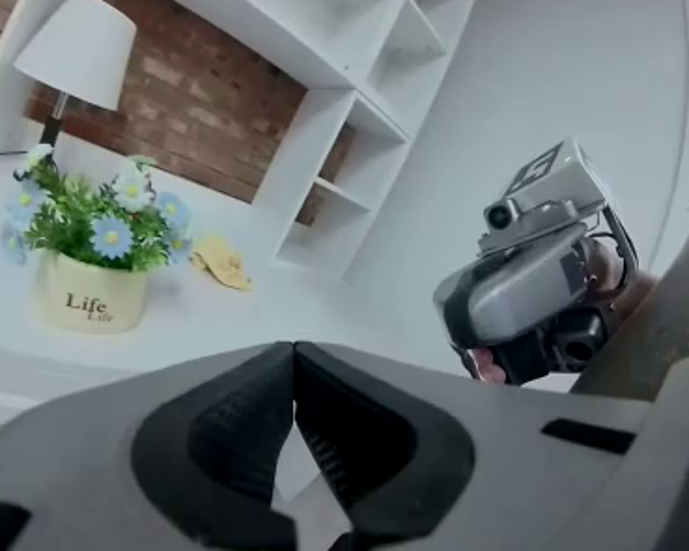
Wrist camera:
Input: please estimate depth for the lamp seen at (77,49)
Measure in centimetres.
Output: 22.2 centimetres.
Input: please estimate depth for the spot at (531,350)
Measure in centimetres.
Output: 16.3 centimetres.
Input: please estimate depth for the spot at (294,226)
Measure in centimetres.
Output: 104.7 centimetres.
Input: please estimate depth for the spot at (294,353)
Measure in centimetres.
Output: 10.7 centimetres.
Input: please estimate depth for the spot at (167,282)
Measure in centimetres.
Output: 39.1 centimetres.
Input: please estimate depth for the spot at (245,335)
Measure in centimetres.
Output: 41.4 centimetres.
